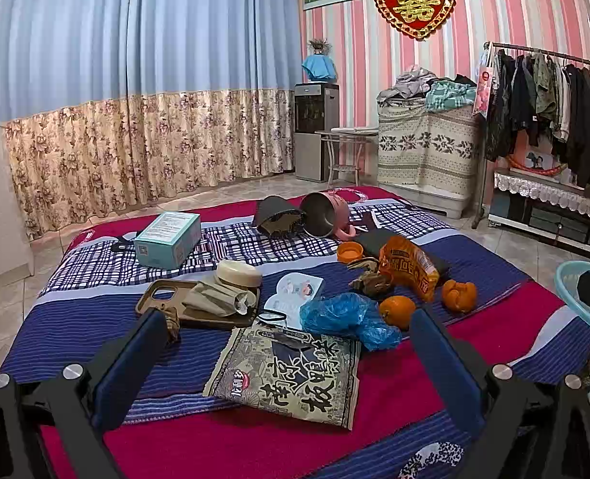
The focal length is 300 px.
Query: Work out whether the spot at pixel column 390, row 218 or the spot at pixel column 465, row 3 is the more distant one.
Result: The spot at pixel column 465, row 3.
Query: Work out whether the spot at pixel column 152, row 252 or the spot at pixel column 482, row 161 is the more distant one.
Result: The spot at pixel column 482, row 161.
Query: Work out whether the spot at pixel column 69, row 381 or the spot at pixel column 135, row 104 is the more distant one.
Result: The spot at pixel column 135, row 104.
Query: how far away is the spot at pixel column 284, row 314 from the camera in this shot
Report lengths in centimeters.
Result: 31.0cm.
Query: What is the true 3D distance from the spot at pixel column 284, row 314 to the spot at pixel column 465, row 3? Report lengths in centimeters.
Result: 281.4cm.
